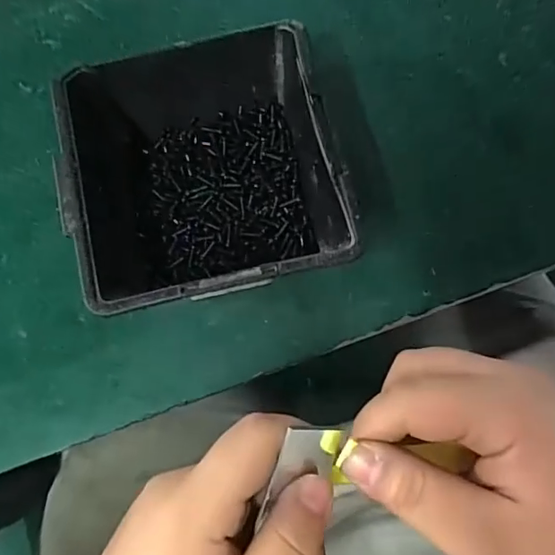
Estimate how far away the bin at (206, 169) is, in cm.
25.3
